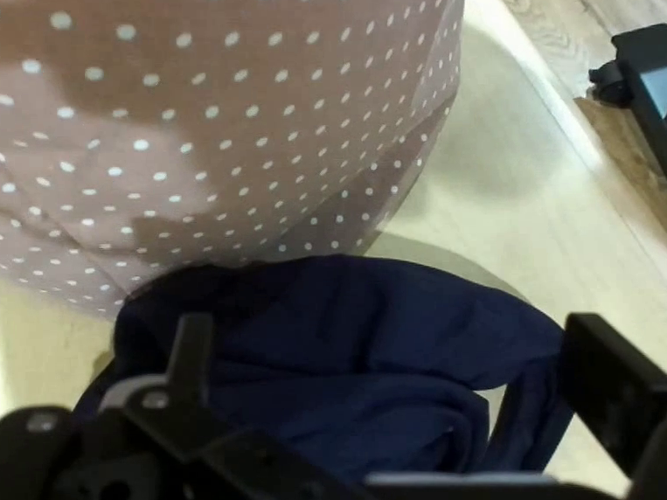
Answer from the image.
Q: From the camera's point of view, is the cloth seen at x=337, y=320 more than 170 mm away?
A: Yes
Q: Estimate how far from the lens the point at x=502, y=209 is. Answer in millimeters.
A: 425 mm
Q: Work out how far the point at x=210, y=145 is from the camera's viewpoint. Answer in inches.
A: 9.0 in
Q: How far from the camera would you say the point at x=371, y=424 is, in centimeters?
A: 29.3 cm
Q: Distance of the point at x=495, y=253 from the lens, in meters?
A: 0.414 m
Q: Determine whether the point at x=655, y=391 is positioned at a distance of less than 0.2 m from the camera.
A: Yes
